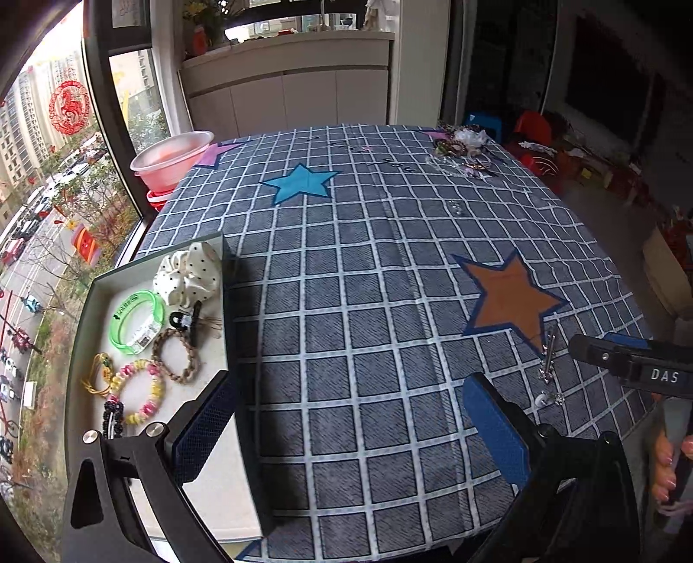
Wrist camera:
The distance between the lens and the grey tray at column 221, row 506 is 13.7 cm.
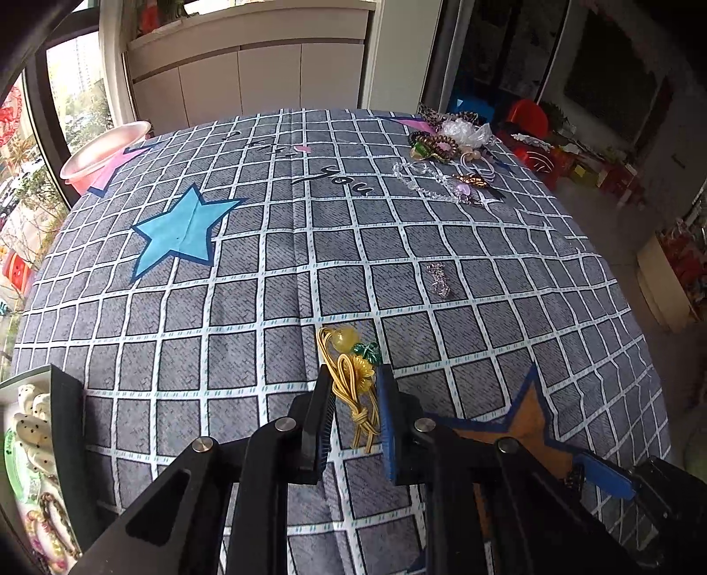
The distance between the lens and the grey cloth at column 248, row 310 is 17.6 cm.
